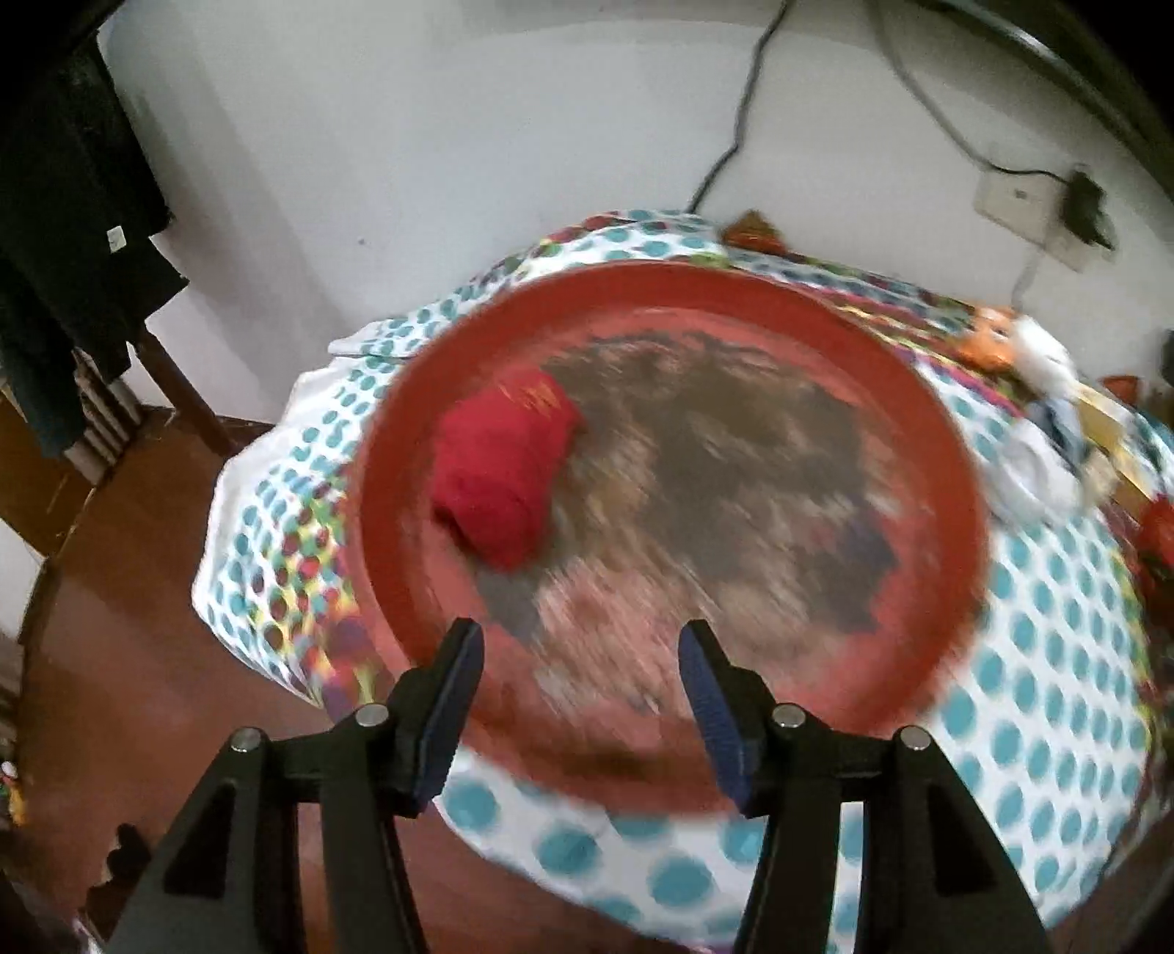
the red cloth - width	0.057 m
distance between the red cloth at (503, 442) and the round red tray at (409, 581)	0.078 m
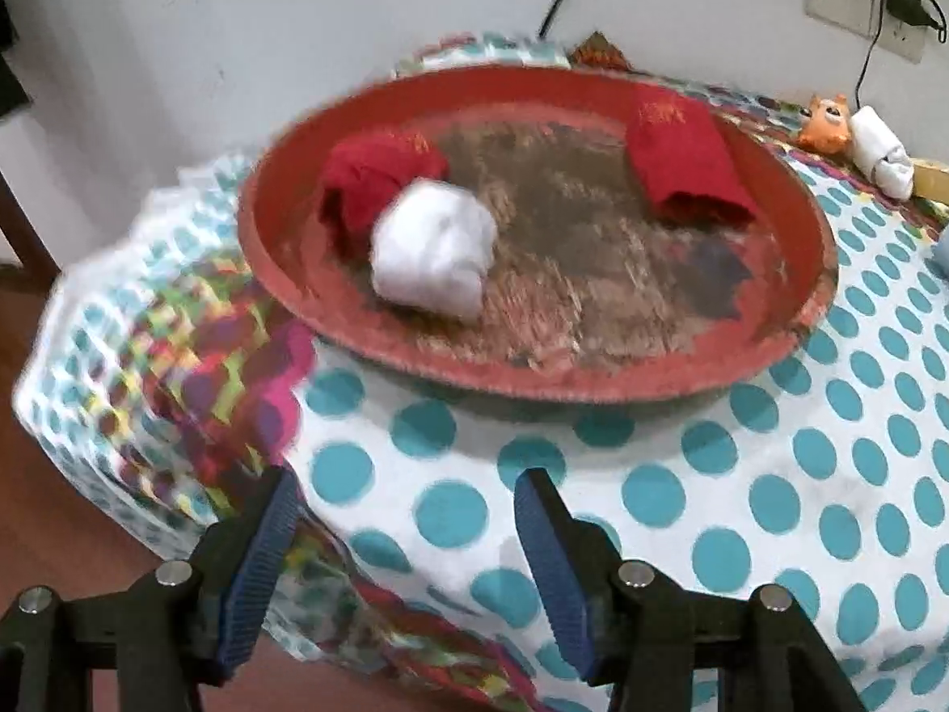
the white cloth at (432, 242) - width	0.048 m
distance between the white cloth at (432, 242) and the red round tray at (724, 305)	0.144 m
